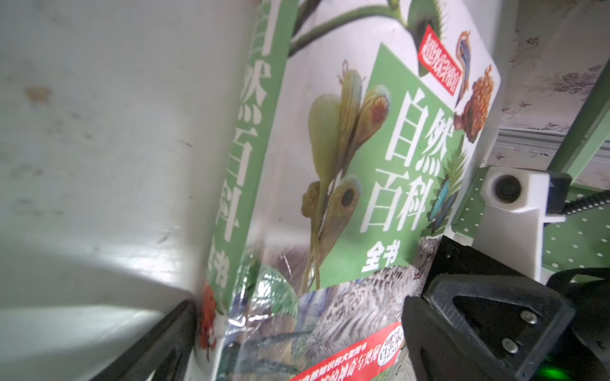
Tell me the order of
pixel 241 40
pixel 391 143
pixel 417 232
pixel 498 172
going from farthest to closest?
pixel 498 172
pixel 417 232
pixel 391 143
pixel 241 40

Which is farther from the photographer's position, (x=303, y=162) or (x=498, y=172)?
(x=498, y=172)

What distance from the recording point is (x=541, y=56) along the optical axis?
433mm

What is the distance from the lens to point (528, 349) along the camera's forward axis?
13.5 cm

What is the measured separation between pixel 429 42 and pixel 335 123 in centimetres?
6.3

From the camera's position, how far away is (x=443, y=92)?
11.8 centimetres

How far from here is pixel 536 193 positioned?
15.8cm

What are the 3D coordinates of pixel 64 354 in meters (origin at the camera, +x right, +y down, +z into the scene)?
(-0.075, 0.050, 0.068)

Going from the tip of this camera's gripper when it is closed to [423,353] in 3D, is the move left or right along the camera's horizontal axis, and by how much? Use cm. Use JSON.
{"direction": "right", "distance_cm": 4.8}

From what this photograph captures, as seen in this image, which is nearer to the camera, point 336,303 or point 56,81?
point 56,81

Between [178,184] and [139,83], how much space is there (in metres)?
0.03

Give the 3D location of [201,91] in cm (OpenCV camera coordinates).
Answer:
(-3.3, -3.0, 7.1)

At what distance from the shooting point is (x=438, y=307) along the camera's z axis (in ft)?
0.45

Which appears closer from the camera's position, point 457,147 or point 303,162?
point 303,162

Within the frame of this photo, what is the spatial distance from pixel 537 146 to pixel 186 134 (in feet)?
3.09

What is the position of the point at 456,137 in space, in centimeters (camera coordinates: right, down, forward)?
(10.8, -3.3, 14.9)

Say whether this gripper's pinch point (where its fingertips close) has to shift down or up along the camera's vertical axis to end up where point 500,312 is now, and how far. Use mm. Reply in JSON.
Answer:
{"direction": "down", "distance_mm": 28}

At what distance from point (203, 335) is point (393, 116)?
11.9 centimetres

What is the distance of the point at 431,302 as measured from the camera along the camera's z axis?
0.14m

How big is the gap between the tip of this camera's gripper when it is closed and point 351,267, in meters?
0.04

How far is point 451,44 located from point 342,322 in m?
0.16

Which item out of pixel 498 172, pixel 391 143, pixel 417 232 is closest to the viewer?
pixel 391 143

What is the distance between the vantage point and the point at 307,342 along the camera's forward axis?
0.11m

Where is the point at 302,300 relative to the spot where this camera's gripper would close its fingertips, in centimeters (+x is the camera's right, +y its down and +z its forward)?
(0.2, -0.2, 0.6)

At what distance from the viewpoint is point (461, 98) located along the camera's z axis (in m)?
0.14

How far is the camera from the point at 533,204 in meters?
0.16

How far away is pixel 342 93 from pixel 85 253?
9.6 cm
